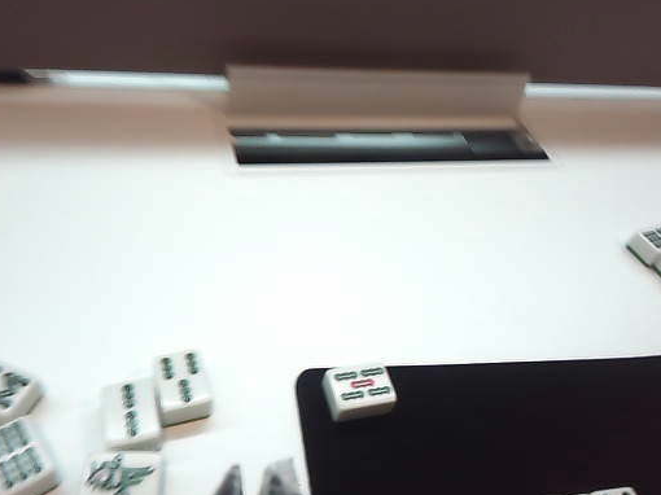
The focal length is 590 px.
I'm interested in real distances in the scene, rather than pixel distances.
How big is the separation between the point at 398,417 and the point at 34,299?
0.930 ft

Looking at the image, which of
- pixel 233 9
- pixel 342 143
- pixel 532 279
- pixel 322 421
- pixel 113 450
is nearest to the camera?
pixel 113 450

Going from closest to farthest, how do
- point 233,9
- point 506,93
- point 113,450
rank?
point 113,450 → point 233,9 → point 506,93

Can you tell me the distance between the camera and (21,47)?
1.920ft

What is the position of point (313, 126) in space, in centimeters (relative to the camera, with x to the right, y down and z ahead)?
(-2.0, -13.8, 67.5)

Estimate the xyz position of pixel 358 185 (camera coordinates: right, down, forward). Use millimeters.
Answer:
(29, -64, 612)

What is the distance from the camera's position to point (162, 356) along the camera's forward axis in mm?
396

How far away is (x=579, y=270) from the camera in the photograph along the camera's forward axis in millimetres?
582

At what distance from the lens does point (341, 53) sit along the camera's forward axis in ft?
2.214

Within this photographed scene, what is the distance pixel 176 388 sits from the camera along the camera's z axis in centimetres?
38.2

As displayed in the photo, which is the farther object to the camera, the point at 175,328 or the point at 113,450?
the point at 175,328

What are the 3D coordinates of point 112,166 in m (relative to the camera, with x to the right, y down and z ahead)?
(-0.209, -0.077, 0.558)

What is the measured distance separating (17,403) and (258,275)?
20.6 centimetres

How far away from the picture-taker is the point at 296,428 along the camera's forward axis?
1.319 feet

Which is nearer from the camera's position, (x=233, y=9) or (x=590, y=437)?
(x=590, y=437)

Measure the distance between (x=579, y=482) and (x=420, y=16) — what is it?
1.611 feet

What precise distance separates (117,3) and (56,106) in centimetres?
12.4

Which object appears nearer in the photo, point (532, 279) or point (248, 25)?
point (532, 279)

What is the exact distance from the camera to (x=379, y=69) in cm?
69.5

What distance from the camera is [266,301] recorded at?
1.566ft

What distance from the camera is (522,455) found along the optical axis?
420 mm

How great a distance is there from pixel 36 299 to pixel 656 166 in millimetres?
712

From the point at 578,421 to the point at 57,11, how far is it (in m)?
0.587
